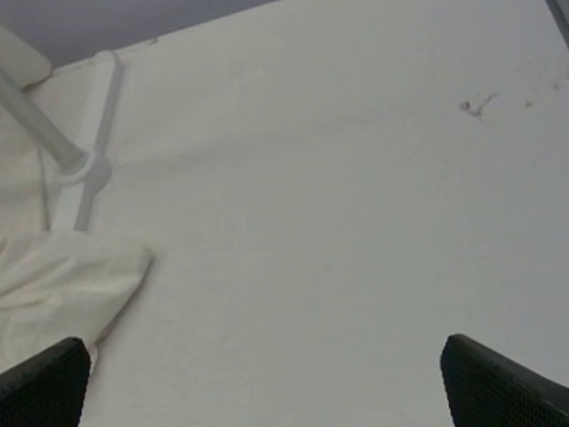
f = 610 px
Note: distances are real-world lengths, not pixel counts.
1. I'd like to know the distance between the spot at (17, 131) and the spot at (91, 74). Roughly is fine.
They're about 13 cm apart.
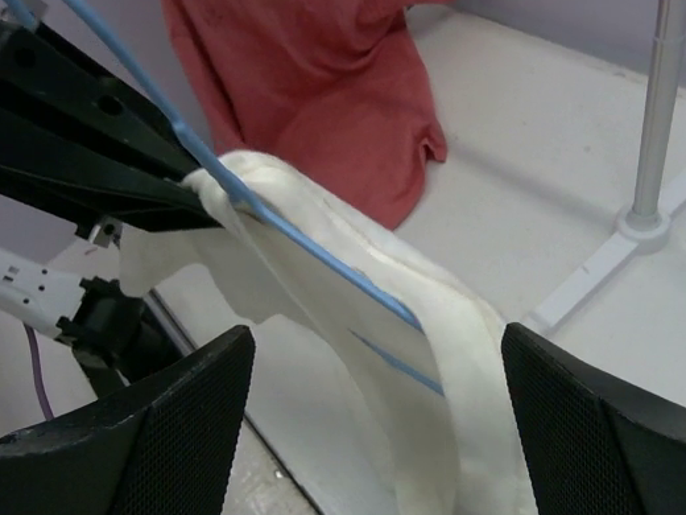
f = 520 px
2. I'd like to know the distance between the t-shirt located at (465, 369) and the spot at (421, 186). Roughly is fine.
They're about 55 cm apart.
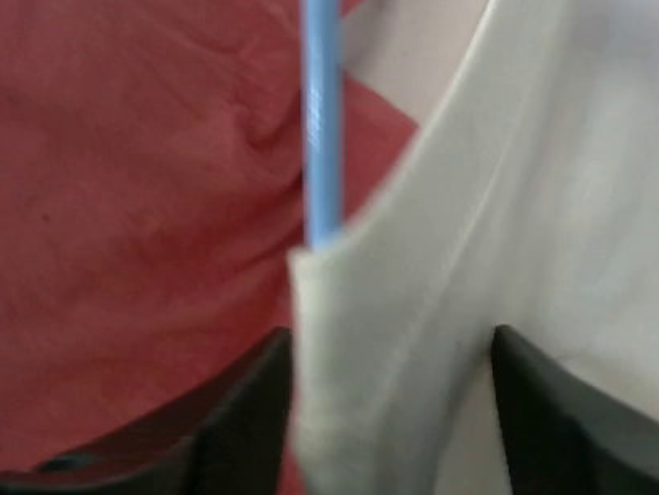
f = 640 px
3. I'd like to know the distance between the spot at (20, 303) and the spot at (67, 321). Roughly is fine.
They're about 3 cm apart.
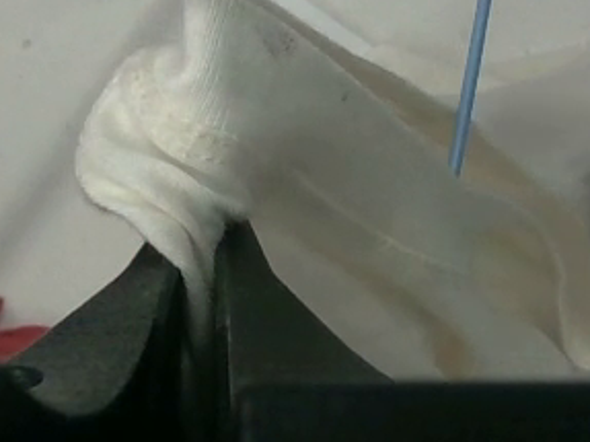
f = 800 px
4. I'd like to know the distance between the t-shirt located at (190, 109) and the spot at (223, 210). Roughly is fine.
They're about 2 cm apart.
